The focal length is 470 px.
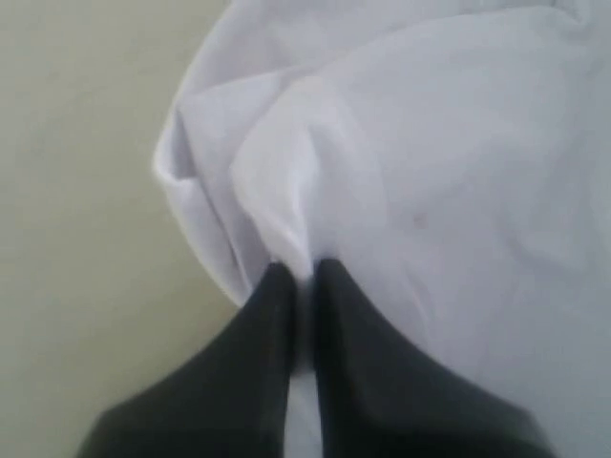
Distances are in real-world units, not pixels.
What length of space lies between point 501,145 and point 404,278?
5.4 centimetres

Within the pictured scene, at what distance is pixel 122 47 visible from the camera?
0.137 meters

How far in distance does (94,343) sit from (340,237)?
0.249 ft

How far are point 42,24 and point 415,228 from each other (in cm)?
12.5

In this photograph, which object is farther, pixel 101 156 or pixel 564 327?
pixel 564 327

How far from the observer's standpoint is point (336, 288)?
0.107 meters

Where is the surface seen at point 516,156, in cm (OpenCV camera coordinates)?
(7.0, -1.7, 15.6)

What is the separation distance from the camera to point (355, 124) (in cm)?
14.7

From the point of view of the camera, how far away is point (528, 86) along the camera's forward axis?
161 mm

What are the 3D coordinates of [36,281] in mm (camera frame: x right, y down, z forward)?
(-72, 20, 129)

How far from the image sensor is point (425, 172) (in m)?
0.151

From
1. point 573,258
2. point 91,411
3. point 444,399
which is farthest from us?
point 573,258

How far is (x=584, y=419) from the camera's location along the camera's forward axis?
0.169m

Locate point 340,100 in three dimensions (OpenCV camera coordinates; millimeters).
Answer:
(11, -33, 146)

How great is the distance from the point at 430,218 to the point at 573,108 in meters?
0.066

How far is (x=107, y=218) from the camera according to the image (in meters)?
0.134

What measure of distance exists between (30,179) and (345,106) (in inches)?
3.64

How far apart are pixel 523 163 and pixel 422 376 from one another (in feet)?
0.357

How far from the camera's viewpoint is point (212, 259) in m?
0.139

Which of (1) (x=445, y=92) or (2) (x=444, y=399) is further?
(1) (x=445, y=92)

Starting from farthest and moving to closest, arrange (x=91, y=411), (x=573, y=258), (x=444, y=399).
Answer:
(x=573, y=258), (x=91, y=411), (x=444, y=399)

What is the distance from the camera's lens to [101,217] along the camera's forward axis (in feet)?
0.438
